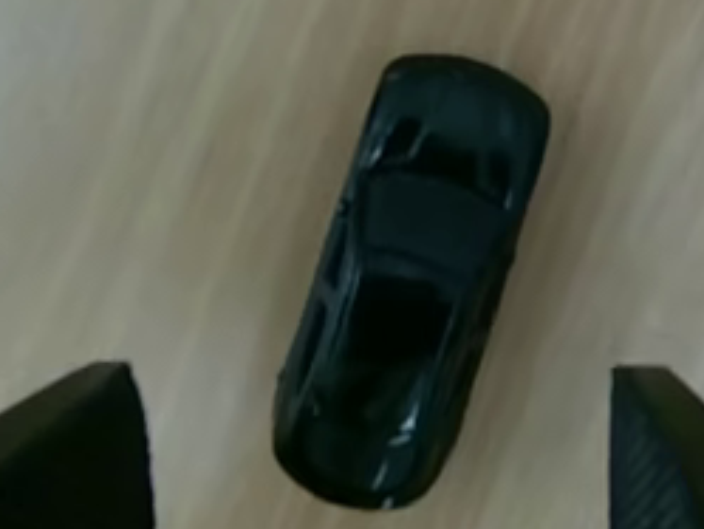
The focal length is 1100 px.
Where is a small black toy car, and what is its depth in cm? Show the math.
Location: (385, 357)
Endpoints: (336, 502), (482, 65)
Apparent size = sqrt((482 - 336)^2 + (502 - 65)^2) = 461 px
Real size: about 6.8 cm
Depth = focal length * real size / apparent size = 1100 * 6.8 / 461 = 16.2 cm
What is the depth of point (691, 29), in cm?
17.7
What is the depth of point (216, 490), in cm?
18.0
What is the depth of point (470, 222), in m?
0.16
